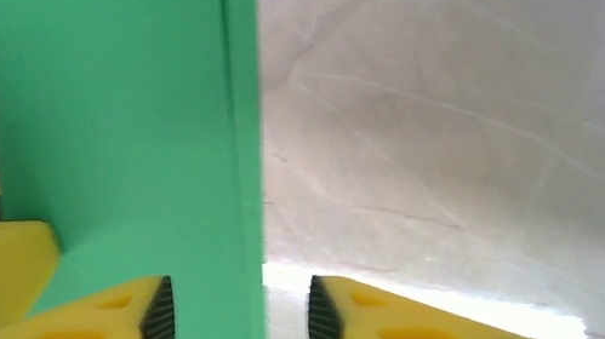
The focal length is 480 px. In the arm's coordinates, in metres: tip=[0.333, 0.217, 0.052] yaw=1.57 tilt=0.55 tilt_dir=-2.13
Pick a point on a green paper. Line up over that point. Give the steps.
Green paper: pixel (100, 21)
Going straight down, the gripper lands at: (310, 224)
Error right in the picture ≈ -0.061 m
Error up in the picture ≈ 0.056 m
Picture right, in the arm's axes = (cos(yaw), sin(yaw)) = (cos(1.57), sin(1.57)) = (0.001, 1.000)
Picture up, in the arm's axes = (-sin(yaw), cos(yaw)) = (-1.000, 0.001)
Move = error right × picture right + error up × picture up = -0.061 × (0.001, 1.000) + 0.056 × (-1.000, 0.001) = (-0.056, -0.061) m
New position = tip + move = (0.333, 0.217) + (-0.056, -0.061) = (0.277, 0.156) m
Length of the move = √((-0.056)² + (-0.061)²) = 0.083 m
Lined up before the move (within 0.02 m)? 0.083 ≥ 0.02, so no
